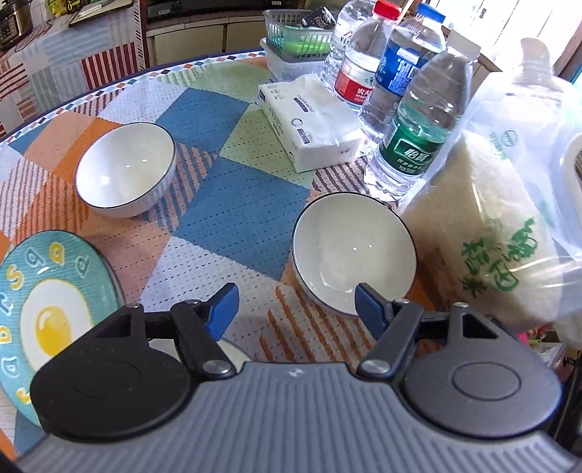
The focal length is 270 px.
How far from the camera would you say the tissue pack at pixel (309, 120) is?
315mm

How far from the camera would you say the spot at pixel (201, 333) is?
76mm

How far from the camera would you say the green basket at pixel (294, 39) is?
352mm

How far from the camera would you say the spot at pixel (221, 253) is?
272mm

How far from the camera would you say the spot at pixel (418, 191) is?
286mm

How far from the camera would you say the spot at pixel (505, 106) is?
164mm

